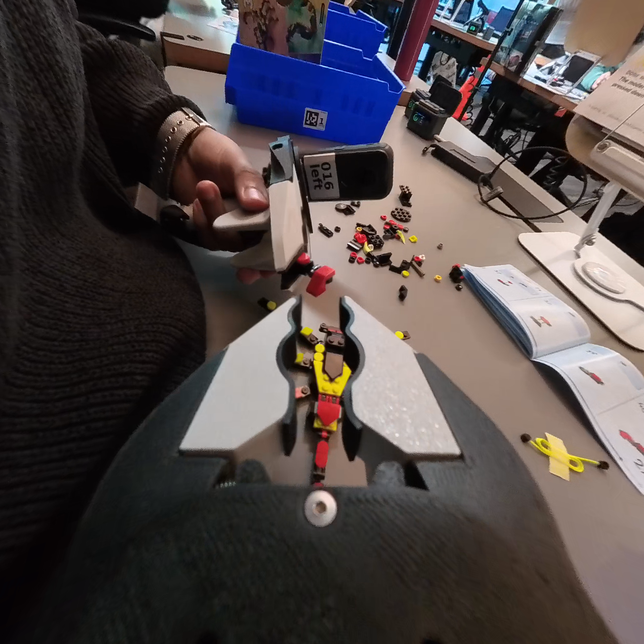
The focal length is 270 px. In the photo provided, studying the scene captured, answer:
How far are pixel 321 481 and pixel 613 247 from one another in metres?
0.66

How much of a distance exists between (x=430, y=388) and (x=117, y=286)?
18.1 centimetres

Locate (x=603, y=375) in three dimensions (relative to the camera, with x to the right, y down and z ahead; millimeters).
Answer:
(284, 54, 272)

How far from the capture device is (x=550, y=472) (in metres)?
0.22

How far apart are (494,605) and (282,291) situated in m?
0.25

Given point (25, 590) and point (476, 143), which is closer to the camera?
point (25, 590)

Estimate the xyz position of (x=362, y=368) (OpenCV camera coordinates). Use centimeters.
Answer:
(1.3, 1.5, 8.8)

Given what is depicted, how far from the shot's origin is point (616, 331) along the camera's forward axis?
34.2 cm

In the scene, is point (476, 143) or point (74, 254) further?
point (476, 143)

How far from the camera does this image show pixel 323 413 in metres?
0.19

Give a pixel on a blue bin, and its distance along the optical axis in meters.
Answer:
(313,94), 0.444 meters

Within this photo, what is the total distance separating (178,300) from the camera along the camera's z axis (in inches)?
7.58

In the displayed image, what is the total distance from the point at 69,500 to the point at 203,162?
233mm

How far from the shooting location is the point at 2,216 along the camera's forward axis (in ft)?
0.34

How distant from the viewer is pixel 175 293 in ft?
0.64

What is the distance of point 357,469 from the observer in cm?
19.0

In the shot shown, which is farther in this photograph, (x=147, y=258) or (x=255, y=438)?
(x=147, y=258)

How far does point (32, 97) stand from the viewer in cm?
12.6

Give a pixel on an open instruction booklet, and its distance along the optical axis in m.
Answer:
[543, 331], 0.294 m
